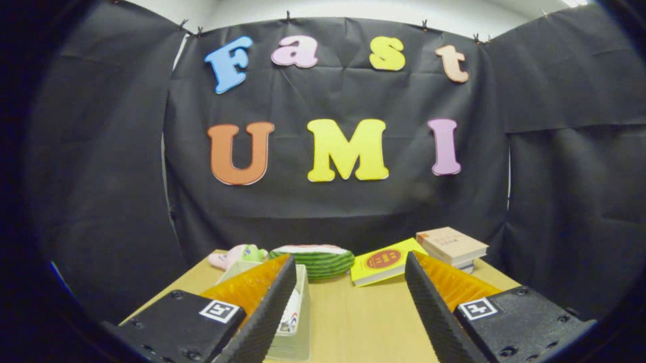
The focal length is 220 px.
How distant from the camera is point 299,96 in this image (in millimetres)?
910

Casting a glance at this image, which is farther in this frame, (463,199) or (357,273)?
(463,199)

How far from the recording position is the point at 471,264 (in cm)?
50.5

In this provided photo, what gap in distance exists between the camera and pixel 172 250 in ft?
2.939

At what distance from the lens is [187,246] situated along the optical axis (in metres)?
0.968

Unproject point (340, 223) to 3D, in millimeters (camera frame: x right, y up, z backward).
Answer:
(70, -204, -907)

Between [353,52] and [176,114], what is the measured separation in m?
0.995

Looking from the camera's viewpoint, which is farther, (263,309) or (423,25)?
(423,25)

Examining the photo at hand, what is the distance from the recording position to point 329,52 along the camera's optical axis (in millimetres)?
890

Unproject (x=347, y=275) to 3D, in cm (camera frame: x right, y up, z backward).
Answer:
(6.9, -33.8, -61.8)

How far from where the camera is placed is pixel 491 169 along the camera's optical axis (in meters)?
0.826

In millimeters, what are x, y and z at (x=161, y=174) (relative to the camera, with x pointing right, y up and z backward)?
(-901, 28, -948)

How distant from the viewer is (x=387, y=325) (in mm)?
349

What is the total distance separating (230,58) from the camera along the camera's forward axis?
912 mm

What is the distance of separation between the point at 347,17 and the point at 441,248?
4.457ft

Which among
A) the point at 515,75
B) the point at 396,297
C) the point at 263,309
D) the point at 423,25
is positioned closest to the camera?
the point at 263,309

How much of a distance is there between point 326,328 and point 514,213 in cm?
105.9

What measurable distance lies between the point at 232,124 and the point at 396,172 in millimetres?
790

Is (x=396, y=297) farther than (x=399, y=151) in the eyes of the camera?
No

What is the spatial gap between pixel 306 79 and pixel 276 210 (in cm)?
69.3

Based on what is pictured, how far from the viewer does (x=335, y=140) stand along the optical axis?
91.3 cm

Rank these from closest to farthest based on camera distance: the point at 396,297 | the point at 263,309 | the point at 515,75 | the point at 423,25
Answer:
the point at 263,309
the point at 396,297
the point at 515,75
the point at 423,25

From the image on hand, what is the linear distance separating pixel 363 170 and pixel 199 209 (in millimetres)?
825
